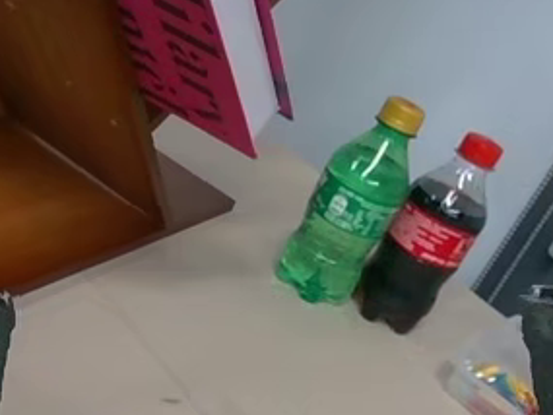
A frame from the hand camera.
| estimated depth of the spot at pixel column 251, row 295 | 53.6cm |
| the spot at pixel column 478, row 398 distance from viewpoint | 52.8cm |
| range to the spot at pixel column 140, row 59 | 39.5cm |
